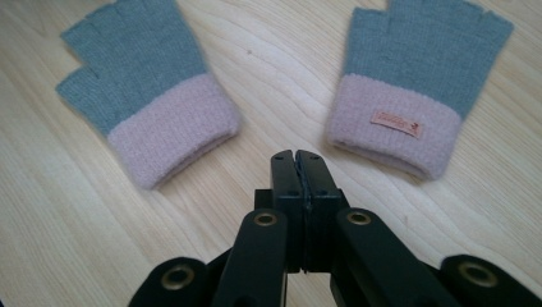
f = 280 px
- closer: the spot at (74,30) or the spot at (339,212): the spot at (339,212)
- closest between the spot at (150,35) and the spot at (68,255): the spot at (68,255)
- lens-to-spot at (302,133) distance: 20.0 cm
